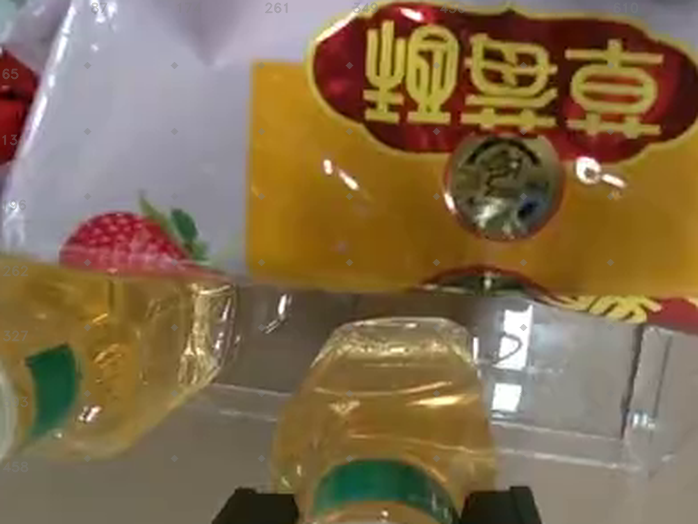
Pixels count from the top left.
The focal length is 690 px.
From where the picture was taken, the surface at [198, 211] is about 11.4 cm away.
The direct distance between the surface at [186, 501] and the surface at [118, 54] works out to 25.0 cm.
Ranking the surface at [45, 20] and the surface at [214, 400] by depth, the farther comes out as the surface at [214, 400].
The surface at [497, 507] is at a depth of 12.7 cm.
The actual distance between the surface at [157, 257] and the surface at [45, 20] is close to 4.4 cm.
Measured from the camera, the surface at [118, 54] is 11.6 cm away.
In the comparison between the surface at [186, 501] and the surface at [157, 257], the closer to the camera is the surface at [157, 257].
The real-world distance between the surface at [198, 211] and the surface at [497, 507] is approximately 7.7 cm.
